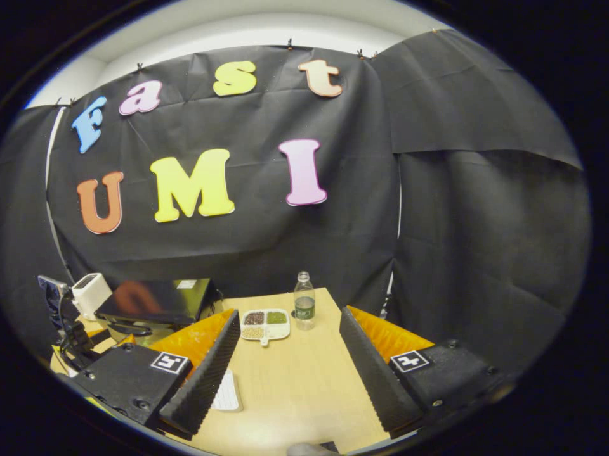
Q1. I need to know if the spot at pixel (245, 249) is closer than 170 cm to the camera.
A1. yes

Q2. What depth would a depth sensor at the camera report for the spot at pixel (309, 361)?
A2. 42.7 cm

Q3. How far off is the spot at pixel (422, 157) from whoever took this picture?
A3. 72.1 cm

